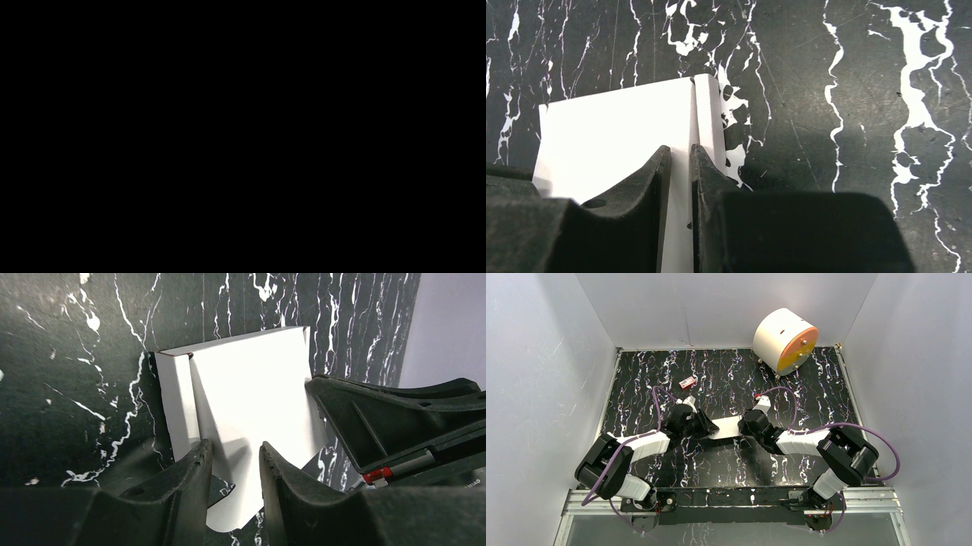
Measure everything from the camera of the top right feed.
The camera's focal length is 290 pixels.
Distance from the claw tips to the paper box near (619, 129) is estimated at 4 cm.
